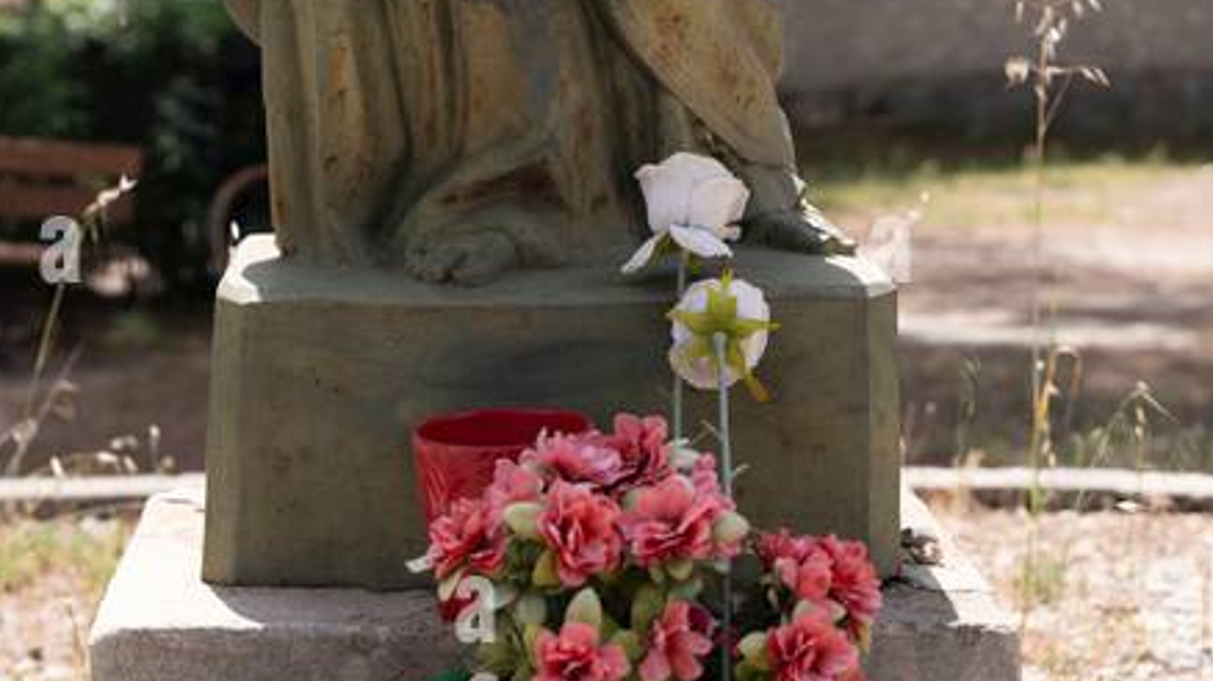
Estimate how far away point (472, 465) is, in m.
2.961
